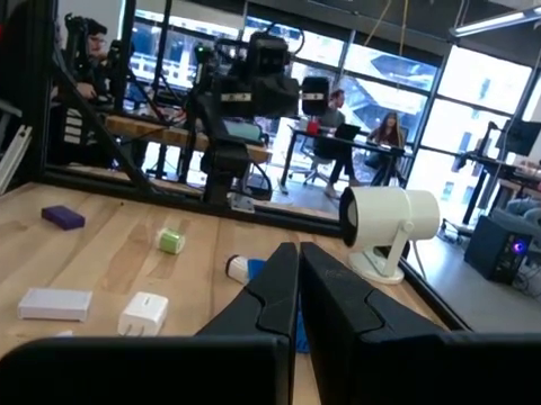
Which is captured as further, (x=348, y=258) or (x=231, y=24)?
(x=231, y=24)

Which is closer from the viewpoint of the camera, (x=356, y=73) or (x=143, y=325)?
(x=143, y=325)

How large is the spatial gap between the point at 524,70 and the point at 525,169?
1.313 meters

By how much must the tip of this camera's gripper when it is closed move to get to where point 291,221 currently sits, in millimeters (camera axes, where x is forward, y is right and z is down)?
(692, 35, 23)

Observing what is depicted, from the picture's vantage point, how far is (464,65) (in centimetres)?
400.0

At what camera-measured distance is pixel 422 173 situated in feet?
13.915

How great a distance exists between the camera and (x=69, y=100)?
2.237 ft

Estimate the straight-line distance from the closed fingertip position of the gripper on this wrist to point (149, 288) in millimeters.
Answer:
403

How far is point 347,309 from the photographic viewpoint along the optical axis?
6.6 cm

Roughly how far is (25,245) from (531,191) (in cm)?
367.8

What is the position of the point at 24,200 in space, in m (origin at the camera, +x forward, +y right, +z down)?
(0.621, -0.422, -0.003)

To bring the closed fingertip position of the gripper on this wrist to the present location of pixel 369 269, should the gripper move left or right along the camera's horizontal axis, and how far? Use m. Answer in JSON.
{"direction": "right", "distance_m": 0.167}

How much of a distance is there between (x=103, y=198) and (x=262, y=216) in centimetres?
32.0

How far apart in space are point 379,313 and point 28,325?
0.404m

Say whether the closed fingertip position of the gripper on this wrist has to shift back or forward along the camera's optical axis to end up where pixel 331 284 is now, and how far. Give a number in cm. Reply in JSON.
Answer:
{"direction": "back", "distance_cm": 3.2}

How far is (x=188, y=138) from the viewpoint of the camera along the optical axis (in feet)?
5.464

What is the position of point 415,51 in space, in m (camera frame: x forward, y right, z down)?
(3.970, 1.588, -1.660)

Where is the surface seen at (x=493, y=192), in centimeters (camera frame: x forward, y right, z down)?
(354.8, 217.4, -9.3)

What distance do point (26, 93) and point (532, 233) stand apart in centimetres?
344.8

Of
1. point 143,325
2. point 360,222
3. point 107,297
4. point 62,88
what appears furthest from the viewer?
point 62,88

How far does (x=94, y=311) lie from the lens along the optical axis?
0.402 metres

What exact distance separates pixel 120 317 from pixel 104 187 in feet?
1.423

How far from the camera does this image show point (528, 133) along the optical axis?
10.996 feet

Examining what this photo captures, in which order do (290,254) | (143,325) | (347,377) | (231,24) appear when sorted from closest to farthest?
(347,377), (290,254), (143,325), (231,24)

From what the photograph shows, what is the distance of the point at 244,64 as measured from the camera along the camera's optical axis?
0.578 m

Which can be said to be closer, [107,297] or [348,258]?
[107,297]

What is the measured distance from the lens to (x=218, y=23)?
3566 mm
